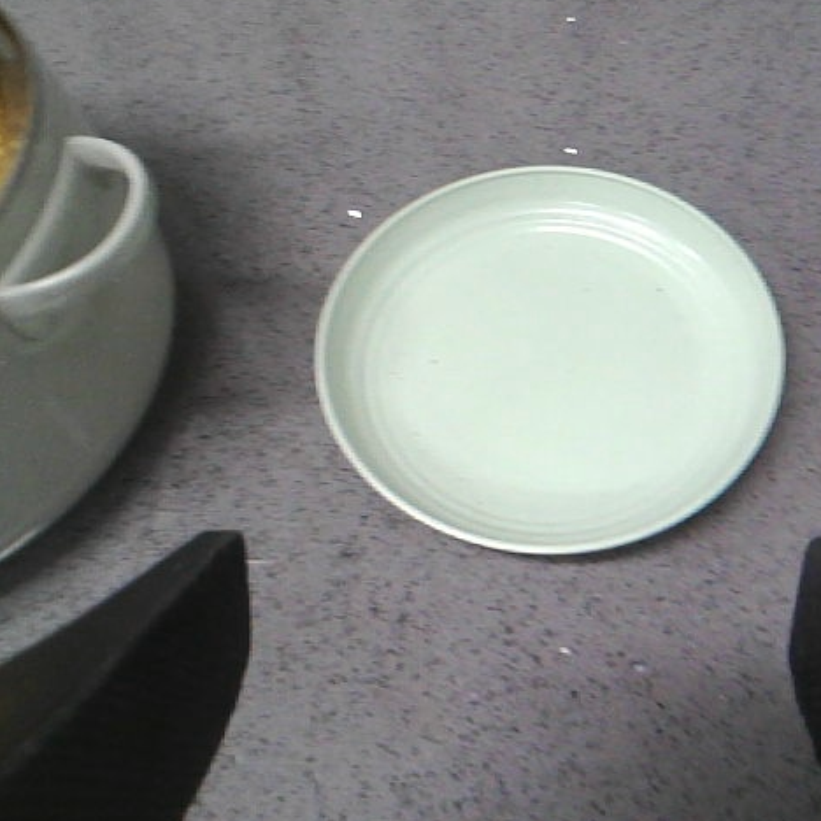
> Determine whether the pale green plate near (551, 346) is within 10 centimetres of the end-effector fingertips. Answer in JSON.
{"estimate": false}
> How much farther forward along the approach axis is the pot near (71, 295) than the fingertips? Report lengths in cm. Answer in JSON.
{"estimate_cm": 16.8}
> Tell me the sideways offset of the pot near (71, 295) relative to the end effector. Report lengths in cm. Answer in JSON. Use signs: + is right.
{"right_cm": -14.2}
